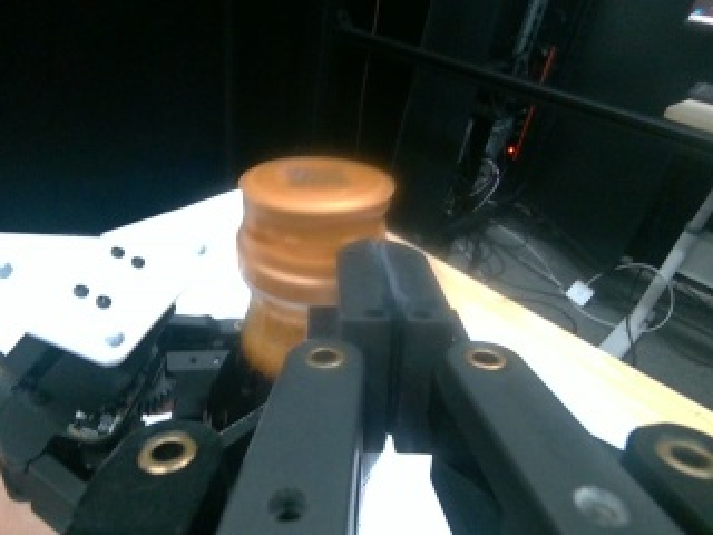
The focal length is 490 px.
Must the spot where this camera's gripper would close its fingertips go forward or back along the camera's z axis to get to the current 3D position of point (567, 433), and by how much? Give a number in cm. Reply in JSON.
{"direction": "back", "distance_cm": 5.5}

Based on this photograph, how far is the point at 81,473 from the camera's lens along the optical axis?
142 millimetres

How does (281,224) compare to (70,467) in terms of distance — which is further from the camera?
(70,467)

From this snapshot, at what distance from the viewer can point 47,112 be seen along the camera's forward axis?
0.938m

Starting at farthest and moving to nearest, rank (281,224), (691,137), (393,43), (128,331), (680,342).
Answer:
1. (680,342)
2. (393,43)
3. (691,137)
4. (128,331)
5. (281,224)

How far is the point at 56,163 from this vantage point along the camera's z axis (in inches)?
39.18

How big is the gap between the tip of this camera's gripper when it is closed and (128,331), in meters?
0.072

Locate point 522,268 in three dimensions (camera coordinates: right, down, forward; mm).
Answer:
(625, 4, 1853)

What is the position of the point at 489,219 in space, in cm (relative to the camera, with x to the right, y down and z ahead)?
(54.0, -19.6, 200.2)

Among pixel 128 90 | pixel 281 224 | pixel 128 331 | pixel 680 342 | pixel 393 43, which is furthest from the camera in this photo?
pixel 680 342

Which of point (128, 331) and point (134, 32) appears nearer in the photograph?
point (128, 331)

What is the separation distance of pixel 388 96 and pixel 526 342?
1115mm

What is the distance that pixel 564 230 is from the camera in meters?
1.832

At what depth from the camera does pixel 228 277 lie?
46.9cm

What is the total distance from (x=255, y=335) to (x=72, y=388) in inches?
2.36

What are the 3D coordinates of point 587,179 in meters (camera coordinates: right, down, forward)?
(0.792, -0.303, 1.693)

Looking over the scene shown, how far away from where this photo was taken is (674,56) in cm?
145.6

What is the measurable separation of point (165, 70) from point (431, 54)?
2.086 feet

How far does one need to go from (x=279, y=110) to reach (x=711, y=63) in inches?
48.06

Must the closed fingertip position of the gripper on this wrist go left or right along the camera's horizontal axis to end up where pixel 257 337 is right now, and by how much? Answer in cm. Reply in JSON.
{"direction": "left", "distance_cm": 3.3}

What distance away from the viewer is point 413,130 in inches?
58.87

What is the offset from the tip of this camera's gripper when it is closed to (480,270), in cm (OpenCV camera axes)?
(44.7, 0.6, 168.2)

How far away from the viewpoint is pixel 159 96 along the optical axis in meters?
1.114

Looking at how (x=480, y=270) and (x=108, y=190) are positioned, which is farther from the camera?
(x=480, y=270)

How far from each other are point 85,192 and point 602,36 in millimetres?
1648

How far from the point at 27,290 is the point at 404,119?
1.445 m

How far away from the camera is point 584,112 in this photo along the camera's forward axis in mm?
992
